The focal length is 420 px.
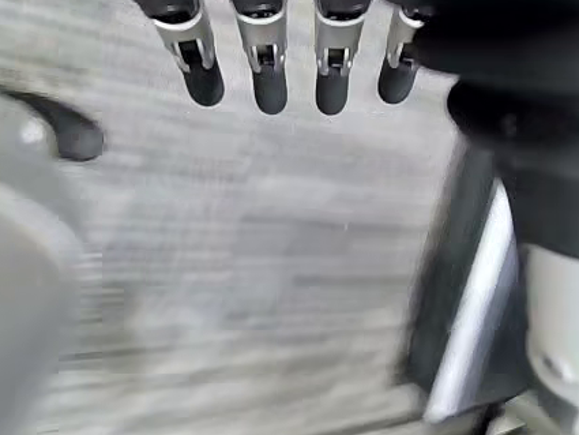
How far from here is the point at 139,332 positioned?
685 millimetres

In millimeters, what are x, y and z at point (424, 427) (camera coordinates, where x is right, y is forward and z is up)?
(334, 1047, -516)

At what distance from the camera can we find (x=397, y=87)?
0.554 feet

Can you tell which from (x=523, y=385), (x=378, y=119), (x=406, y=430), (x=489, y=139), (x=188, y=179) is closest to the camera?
(x=489, y=139)

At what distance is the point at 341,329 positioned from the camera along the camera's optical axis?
84.3 cm

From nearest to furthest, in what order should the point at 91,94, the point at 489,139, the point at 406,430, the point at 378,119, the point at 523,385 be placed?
the point at 489,139 → the point at 91,94 → the point at 378,119 → the point at 523,385 → the point at 406,430

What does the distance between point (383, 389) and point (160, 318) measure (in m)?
0.532

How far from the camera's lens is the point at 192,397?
0.760 meters

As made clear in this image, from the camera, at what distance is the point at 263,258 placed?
2.379ft

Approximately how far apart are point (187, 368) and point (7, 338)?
1.820 feet

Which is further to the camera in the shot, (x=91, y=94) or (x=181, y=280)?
(x=181, y=280)

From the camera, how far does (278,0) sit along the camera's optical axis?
0.452ft

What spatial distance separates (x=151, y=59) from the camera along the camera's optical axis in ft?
1.868

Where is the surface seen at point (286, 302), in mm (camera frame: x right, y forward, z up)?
(-3, 772, -150)

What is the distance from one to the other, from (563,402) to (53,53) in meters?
0.608

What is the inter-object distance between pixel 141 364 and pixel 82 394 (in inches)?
3.41

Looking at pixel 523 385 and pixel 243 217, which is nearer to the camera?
pixel 243 217

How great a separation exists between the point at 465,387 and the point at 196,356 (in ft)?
1.682

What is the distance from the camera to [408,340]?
3.046 ft

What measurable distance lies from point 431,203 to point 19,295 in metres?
0.734

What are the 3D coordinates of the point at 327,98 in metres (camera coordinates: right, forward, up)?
(0.017, 0.187, 0.053)

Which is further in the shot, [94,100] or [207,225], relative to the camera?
[207,225]

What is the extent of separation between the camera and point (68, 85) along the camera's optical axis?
54.7 cm
